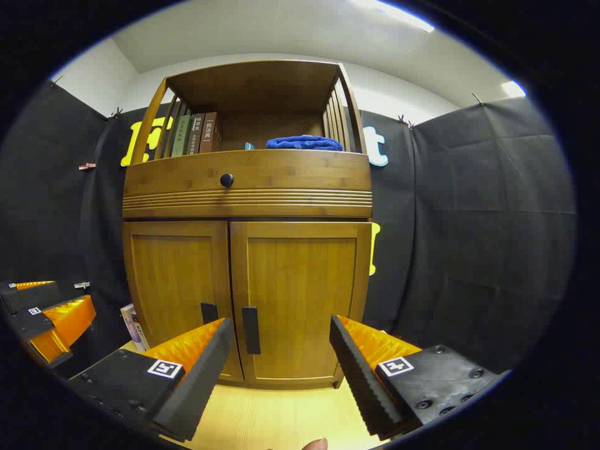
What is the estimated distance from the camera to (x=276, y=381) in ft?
1.19

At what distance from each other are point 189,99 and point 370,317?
1.55 meters

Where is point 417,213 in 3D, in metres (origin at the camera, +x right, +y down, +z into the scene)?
(0.730, -0.084, 1.086)

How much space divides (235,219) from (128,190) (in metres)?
0.28

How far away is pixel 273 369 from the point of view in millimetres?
362

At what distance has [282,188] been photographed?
37.2 centimetres

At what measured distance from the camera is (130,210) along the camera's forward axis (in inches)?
12.82

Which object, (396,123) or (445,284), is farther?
(396,123)

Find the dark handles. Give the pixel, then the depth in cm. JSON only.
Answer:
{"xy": [250, 329], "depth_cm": 34.1}

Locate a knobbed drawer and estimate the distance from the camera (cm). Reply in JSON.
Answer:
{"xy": [247, 181], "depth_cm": 36.6}

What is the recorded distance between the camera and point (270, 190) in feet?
1.21

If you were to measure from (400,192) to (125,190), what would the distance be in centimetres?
124.9

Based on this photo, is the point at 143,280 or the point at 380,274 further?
the point at 380,274

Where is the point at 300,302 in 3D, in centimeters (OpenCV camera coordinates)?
(0.5, 17.1, 36.8)

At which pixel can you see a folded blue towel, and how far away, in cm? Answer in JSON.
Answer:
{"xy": [304, 143], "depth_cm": 46.2}

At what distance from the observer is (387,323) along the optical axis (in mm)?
1077

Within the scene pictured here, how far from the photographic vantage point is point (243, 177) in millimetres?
365

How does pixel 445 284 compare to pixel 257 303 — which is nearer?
pixel 257 303

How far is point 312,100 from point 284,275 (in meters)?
0.77

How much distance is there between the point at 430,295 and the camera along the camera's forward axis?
2.992ft
